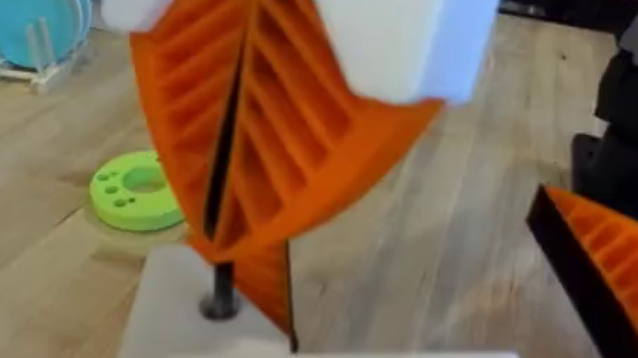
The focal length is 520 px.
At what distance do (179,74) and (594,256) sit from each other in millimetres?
122

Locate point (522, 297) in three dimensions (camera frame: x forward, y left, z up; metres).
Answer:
(0.389, -0.148, -0.087)

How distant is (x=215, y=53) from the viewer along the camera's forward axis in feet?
0.438

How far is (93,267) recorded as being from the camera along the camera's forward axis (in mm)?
367

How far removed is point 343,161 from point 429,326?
0.273 m

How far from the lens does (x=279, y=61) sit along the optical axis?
121 millimetres

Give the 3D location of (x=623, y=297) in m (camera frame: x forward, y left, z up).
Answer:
(0.157, -0.089, -0.035)

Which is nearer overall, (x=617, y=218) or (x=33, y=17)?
(x=617, y=218)

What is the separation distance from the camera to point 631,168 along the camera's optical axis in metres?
0.429

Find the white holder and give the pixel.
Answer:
[174,341]

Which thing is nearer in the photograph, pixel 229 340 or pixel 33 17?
pixel 229 340

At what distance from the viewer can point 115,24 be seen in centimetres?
14.6

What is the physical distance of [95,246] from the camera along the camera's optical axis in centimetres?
38.3

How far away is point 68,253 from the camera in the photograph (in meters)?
0.375

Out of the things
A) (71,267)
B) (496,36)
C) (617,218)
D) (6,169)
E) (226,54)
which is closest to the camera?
(226,54)

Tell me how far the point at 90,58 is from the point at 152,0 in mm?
564

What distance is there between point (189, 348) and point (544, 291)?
0.338 meters

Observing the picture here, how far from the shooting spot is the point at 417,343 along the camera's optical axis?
34.6cm
